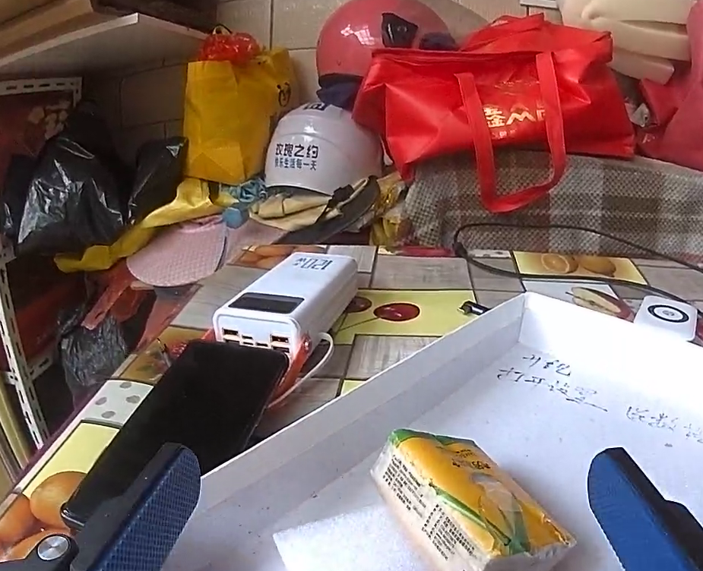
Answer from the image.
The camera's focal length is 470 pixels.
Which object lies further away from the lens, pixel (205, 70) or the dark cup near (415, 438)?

No dark cup in view, so I can't say.

Does the photo show a black phone?

Yes.

How far back from the lens is pixel (417, 417)?

Its depth is about 248 millimeters.

For this image, determine the depth of the fruit-print table near (400, 276).

Approximately 484 millimeters.

Where in the image do you see a small white charger, and how far from the camera (in millimeters)?

(666, 318), 339 millimeters

Estimate the camera's range to the white power bank near (286, 302).

The camera is 327 millimeters from the white power bank near (286, 302).

Are the camera and pixel (651, 222) less than 1000 millimeters apart?

Yes.

